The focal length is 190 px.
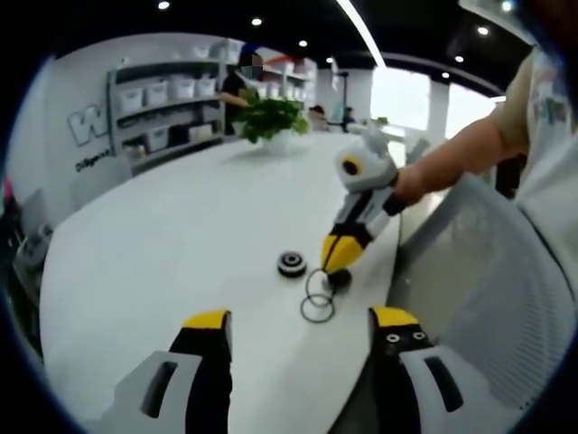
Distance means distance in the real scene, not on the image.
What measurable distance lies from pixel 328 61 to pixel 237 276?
5.544 m

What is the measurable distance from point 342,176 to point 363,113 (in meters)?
5.078

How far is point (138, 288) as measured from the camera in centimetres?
22.9

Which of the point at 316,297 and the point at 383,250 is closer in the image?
the point at 316,297

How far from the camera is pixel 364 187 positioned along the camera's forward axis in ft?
0.825

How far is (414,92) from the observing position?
10.795 ft

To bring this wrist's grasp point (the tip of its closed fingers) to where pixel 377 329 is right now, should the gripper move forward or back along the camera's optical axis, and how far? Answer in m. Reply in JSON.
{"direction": "back", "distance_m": 0.037}

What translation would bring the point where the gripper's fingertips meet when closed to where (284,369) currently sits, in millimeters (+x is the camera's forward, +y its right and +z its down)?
(46, -15, 99)

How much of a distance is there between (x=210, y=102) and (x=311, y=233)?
9.702ft

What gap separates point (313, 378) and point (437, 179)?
0.318 m

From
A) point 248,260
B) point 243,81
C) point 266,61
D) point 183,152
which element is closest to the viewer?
point 248,260

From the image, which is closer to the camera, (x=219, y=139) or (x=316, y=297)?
(x=316, y=297)

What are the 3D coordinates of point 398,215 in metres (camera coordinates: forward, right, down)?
(0.421, 0.251, -0.016)

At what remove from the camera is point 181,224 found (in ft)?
1.277

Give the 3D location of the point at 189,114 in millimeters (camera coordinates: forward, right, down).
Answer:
(2098, -1508, -1522)

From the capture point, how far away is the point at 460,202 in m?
0.215

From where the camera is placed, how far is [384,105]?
3839 mm

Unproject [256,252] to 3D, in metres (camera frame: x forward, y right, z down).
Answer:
(0.319, -0.066, 0.052)

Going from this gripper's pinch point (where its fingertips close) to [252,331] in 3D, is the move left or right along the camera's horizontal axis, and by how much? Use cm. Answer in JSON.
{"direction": "left", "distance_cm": 5.6}

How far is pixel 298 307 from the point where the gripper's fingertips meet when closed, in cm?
12.8

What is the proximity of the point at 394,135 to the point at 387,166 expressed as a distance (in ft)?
10.741

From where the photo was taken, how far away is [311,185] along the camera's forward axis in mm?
558

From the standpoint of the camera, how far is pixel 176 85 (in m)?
1.397

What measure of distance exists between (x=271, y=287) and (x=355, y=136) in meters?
1.646

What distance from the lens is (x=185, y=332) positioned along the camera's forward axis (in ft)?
0.241

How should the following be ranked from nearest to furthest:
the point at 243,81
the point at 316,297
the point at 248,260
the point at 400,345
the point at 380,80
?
1. the point at 400,345
2. the point at 316,297
3. the point at 248,260
4. the point at 243,81
5. the point at 380,80

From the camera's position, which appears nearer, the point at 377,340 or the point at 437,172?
the point at 377,340
